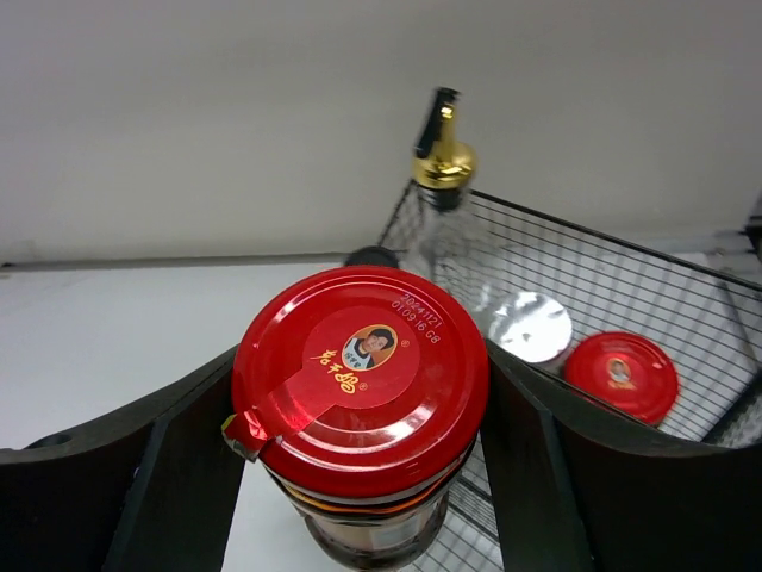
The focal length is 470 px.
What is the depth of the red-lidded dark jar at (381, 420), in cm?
11.1
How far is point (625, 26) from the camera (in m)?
0.405
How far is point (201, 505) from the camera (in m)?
0.103
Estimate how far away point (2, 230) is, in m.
0.736
